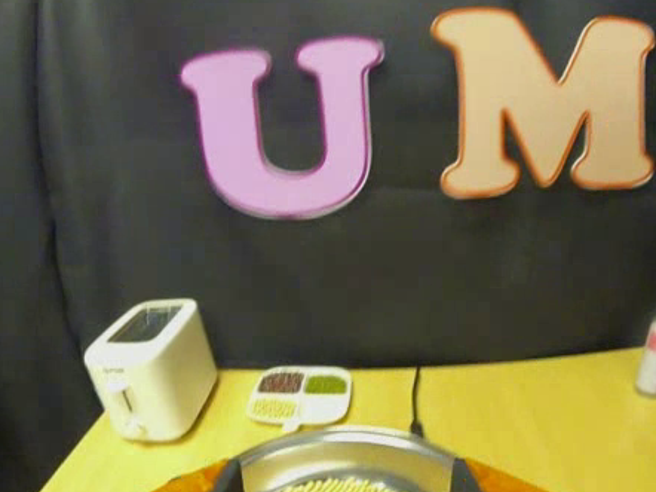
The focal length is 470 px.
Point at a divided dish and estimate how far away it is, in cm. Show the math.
Pixel: (299, 396)
Opposite edges: (250, 399), (351, 399)
Size in the image = 351 − 250 = 101 px
Real size ≈ 15.7 cm
Depth = focal length × real size / size in the image = 470 × 15.7 / 101 = 73.1 cm
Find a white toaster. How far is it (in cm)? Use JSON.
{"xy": [150, 367], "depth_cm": 56.0}
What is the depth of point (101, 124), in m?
0.669
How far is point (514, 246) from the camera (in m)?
0.708
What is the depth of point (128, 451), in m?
0.582
